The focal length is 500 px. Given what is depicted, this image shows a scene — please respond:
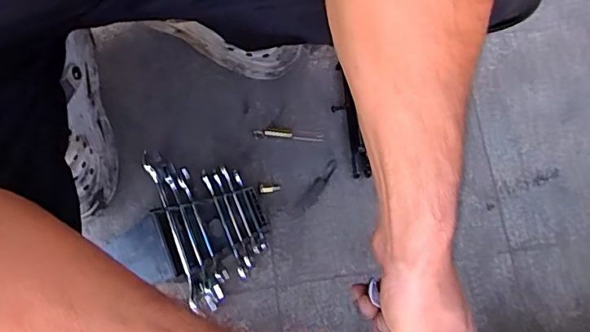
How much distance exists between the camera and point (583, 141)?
68.8 cm

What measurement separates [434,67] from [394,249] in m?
0.135

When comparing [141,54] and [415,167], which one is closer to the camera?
[415,167]

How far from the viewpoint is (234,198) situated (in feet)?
2.084

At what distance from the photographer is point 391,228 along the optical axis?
14.02 inches

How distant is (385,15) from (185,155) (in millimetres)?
436

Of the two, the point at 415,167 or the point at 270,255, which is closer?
the point at 415,167

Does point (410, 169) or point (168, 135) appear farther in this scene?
point (168, 135)

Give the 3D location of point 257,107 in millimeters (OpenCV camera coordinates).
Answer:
(-53, -81, 700)

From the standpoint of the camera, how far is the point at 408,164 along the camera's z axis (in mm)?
327

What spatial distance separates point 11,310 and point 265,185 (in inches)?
17.70

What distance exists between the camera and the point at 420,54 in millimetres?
290

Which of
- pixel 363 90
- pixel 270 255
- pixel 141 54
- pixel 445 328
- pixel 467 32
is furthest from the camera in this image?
pixel 141 54

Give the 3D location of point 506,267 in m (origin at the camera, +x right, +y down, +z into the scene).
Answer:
(0.268, 0.129, 0.640)

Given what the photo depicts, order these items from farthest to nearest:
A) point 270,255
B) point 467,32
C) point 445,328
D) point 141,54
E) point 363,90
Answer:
point 141,54
point 270,255
point 445,328
point 363,90
point 467,32

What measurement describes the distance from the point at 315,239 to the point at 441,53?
40.1 cm

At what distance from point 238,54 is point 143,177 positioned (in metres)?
0.208

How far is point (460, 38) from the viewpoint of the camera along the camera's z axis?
0.286m

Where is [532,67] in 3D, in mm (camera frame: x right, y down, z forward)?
(331, -138, 704)

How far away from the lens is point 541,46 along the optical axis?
71.6 centimetres

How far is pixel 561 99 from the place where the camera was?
70.0 cm

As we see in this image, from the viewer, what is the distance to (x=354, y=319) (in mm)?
622

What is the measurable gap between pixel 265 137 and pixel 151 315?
414 millimetres
